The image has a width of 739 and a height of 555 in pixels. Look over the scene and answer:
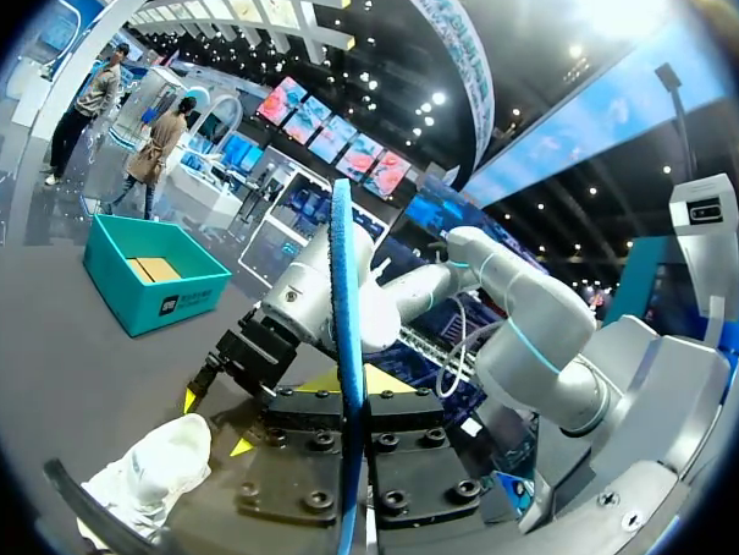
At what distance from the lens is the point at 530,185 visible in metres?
4.282

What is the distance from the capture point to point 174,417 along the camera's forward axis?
30.8cm

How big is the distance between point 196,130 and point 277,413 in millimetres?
5957

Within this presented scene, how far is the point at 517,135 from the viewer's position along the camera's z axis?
3.823 metres

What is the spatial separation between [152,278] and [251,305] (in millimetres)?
434

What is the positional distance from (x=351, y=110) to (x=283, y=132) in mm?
1967

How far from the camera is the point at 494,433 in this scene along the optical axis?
2553 mm

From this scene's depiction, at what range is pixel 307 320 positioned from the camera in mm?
320

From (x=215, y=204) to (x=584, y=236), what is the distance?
316.63 inches

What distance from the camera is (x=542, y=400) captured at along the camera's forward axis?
26.9 cm

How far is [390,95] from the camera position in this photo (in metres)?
4.791

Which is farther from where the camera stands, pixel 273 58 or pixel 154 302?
pixel 273 58

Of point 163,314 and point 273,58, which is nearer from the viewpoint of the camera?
point 163,314

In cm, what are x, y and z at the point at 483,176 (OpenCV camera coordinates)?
(258.2, -226.9, 515.0)

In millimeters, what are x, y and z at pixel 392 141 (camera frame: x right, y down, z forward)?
(634, -3675, 6296)

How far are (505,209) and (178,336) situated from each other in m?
7.086

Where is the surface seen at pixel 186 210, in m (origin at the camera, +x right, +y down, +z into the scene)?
(-3.166, -1.133, 3.548)

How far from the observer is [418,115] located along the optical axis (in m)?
4.849

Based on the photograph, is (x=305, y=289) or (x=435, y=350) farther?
(x=435, y=350)

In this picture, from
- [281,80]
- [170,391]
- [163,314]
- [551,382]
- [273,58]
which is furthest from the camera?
[281,80]

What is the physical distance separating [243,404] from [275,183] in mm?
6668

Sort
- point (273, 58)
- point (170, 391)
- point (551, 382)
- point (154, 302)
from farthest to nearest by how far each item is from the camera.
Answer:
1. point (273, 58)
2. point (154, 302)
3. point (170, 391)
4. point (551, 382)

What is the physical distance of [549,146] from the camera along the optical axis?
10.254ft
